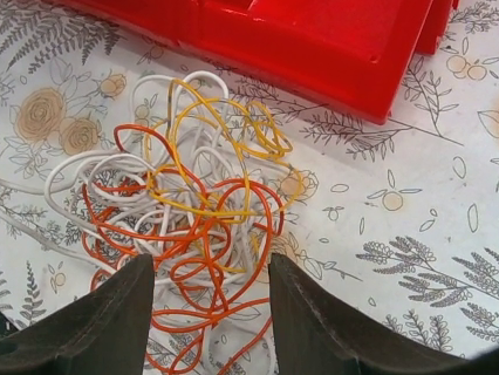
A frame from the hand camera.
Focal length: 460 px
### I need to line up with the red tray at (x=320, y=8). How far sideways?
0.060m to the right

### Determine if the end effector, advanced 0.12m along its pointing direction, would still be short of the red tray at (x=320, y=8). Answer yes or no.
yes

